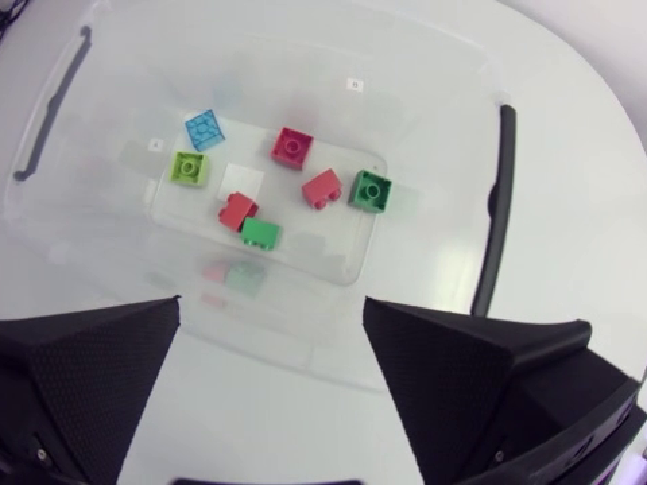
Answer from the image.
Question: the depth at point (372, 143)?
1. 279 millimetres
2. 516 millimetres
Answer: 1

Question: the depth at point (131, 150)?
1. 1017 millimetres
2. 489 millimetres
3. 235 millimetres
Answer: 3

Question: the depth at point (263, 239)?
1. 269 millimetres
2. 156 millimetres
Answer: 1

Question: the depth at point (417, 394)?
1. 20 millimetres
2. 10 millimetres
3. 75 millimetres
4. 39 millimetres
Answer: 3

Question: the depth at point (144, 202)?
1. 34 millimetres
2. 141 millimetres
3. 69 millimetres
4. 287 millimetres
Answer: 4

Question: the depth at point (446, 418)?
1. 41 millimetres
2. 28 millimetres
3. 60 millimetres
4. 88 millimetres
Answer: 3

